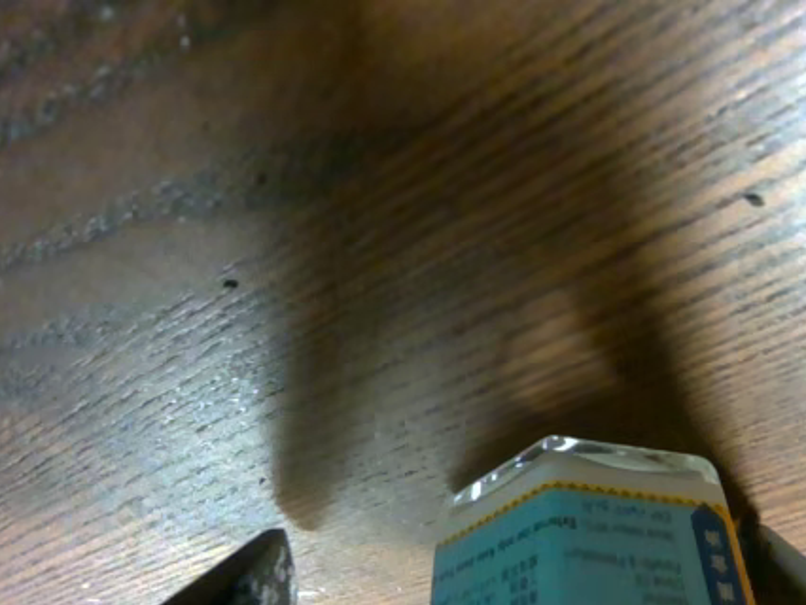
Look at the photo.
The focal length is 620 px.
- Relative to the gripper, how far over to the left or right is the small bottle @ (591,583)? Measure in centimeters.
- Right 1.1 centimeters.
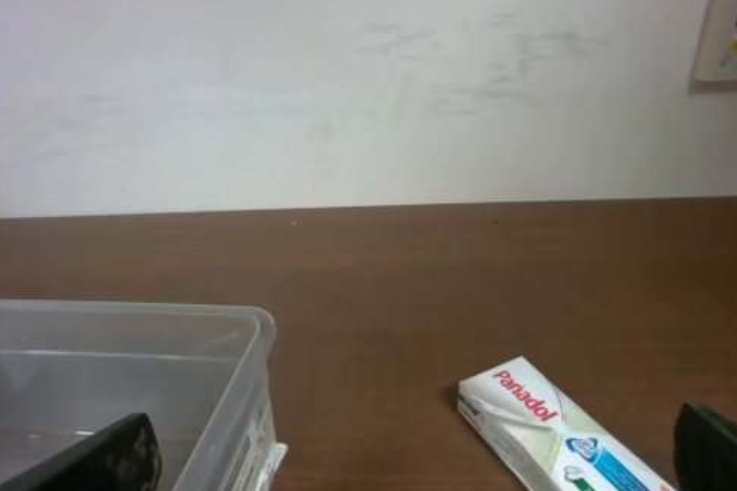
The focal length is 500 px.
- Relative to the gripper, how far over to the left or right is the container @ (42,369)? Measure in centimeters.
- Left 21.0 centimeters.
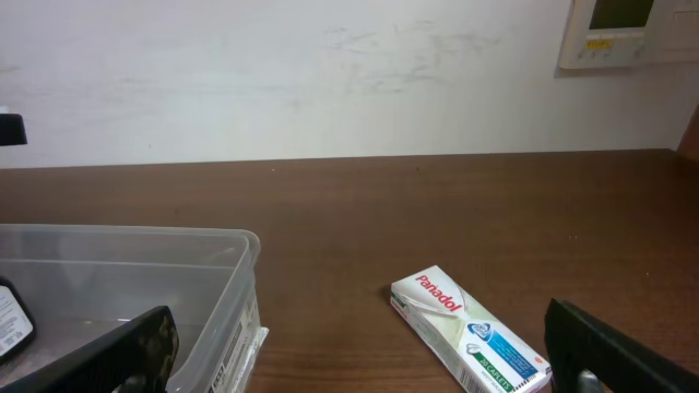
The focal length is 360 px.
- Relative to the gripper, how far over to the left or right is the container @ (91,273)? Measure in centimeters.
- Left 21.2 centimeters.
